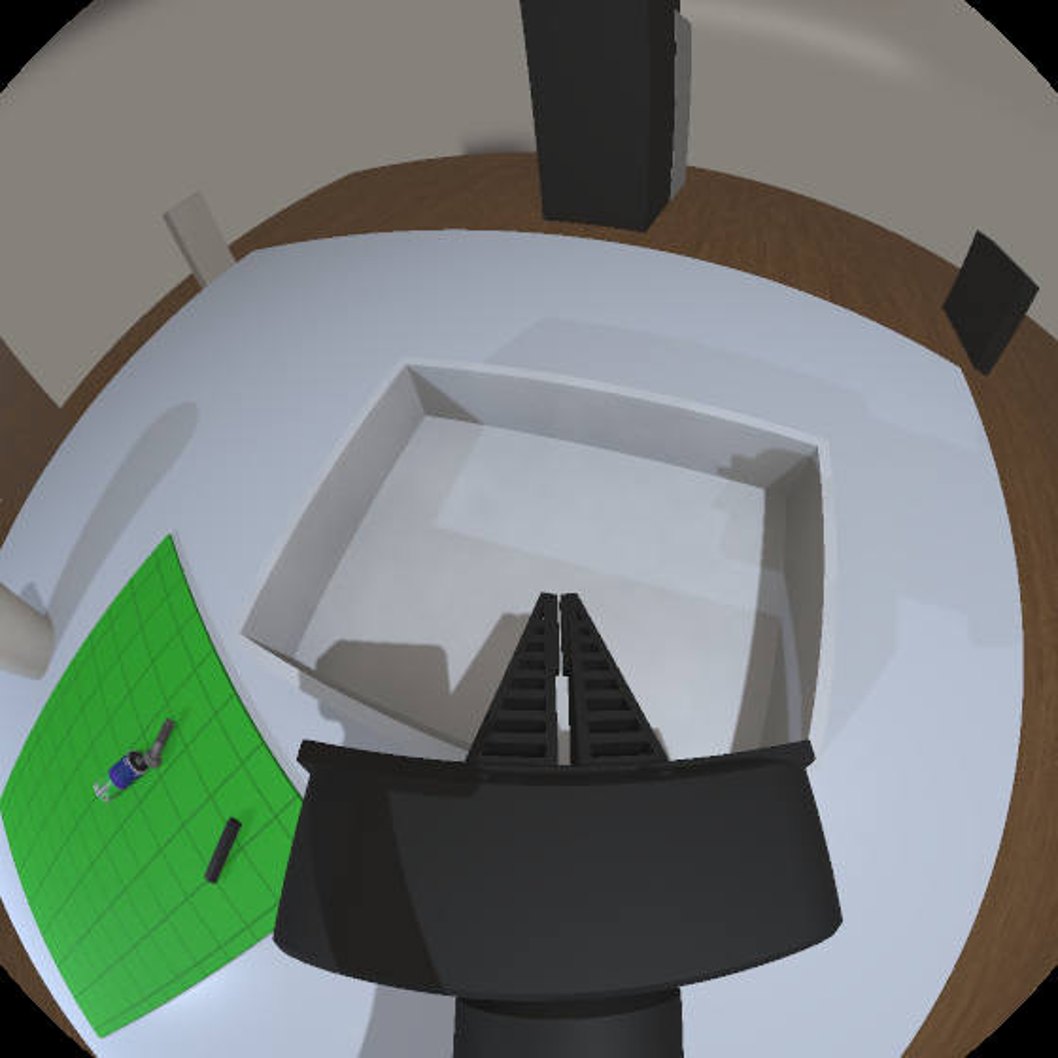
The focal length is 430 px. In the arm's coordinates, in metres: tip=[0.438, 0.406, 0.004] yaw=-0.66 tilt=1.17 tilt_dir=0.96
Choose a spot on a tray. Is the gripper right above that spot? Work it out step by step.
Tray: pixel (556, 509)
Going straight down, the gripper lands at: (561, 637)
Gap right in the image ≈ -0.002 m
Gap up in the image ≈ 0.060 m
Image right, in the arm's axes = (cos(yaw), sin(yaw)) = (cos(-0.66), sin(-0.66)) = (0.790, -0.613)
Image up, in the arm's axes = (-sin(yaw), cos(yaw)) = (0.613, 0.790)
Move = gap right · image right + gap up · image up = -0.002 · (0.790, -0.613) + 0.060 · (0.613, 0.790) = (0.035, 0.049) m
New position = tip + move = (0.438, 0.406) + (0.035, 0.049) = (0.473, 0.455) m
Length of the move = √(0.035² + 0.049²) = 0.060 m
Lined up (within 0.02 m)? 0.060 ≥ 0.02, so no
